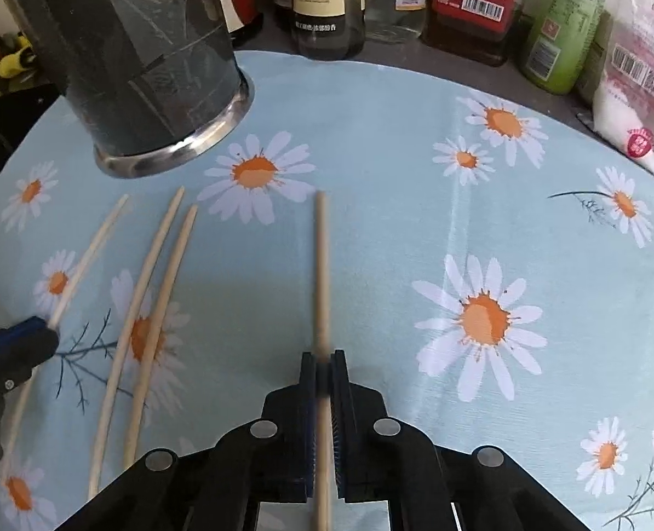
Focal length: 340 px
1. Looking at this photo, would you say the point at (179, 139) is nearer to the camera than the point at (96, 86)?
No
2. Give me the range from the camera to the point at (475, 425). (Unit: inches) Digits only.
4.6
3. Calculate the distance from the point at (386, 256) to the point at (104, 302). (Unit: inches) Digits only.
5.5
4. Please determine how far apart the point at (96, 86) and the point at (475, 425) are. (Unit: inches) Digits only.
9.0
